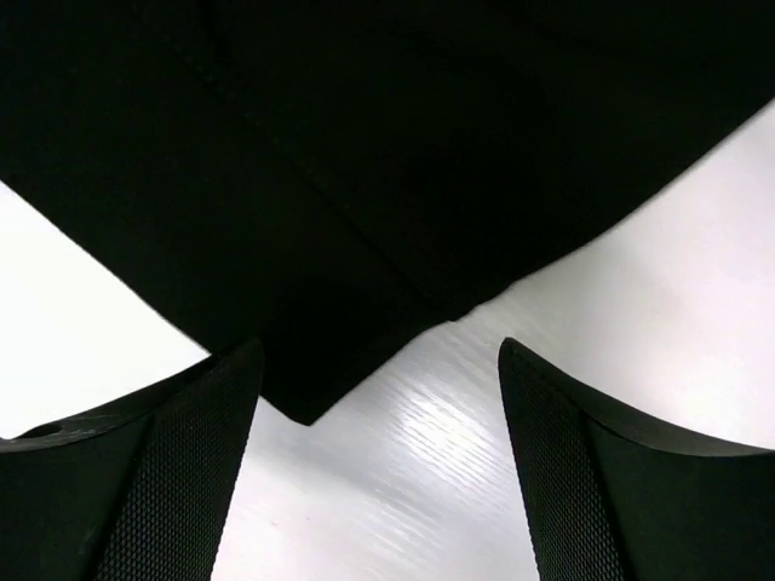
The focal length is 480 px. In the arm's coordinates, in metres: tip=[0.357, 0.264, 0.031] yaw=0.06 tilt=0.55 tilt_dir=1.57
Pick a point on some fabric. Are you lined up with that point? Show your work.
Fabric: pixel (343, 172)
Going straight down, the gripper lands at: (379, 330)
Error right in the picture ≈ -0.010 m
Error up in the picture ≈ 0.053 m
Picture right, in the arm's axes = (cos(yaw), sin(yaw)) = (cos(0.06), sin(0.06)) = (0.998, 0.060)
Picture up, in the arm's axes = (-sin(yaw), cos(yaw)) = (-0.060, 0.998)
Move = error right * picture right + error up * picture up = -0.010 * (0.998, 0.060) + 0.053 * (-0.060, 0.998) = (-0.013, 0.052) m
New position = tip + move = (0.357, 0.264) + (-0.013, 0.052) = (0.344, 0.316) m
Distance to move = sqrt((-0.013)^2 + 0.052^2) = 0.054 m
Lined up (within 0.02 m)? 0.054 >= 0.02, so no
